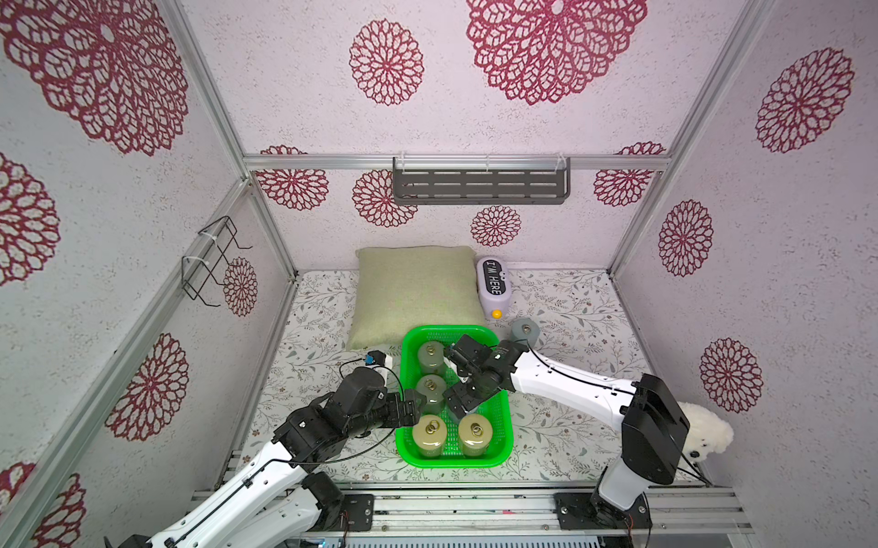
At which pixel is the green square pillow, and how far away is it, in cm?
(431, 286), 101.9 cm
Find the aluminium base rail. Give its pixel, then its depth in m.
(458, 507), 0.769 m
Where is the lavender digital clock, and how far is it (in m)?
(494, 276), 1.081 m
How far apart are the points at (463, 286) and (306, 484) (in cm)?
64.6
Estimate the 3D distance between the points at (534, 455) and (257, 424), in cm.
71.3
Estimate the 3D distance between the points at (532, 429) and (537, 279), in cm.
55.2
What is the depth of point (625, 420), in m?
0.442
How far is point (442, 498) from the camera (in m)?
0.786
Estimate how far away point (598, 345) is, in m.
1.045
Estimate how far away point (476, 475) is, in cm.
81.1
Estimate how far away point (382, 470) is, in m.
0.817
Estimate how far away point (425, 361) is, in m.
0.923
